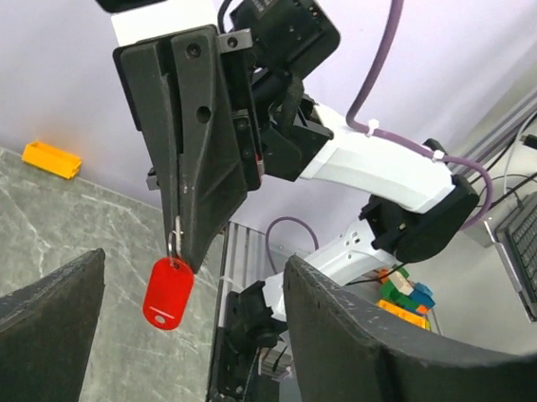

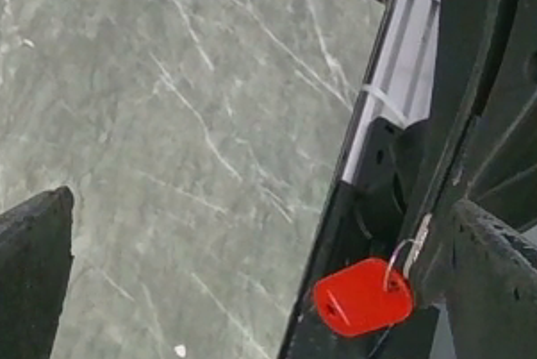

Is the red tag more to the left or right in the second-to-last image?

Left.

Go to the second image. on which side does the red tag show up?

Right.

